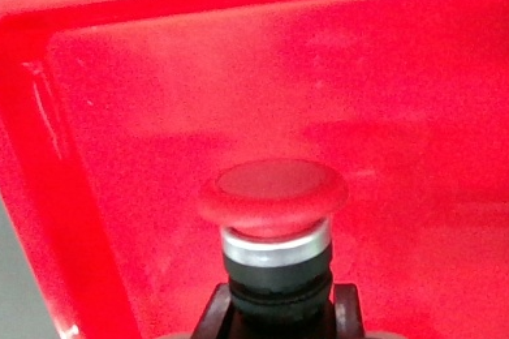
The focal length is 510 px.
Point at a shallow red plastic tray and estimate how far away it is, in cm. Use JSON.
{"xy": [464, 59], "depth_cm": 20.3}
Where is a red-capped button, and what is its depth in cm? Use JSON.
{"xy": [264, 197], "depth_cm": 13.6}
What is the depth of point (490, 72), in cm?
20.4
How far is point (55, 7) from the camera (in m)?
0.195
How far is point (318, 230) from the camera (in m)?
0.131
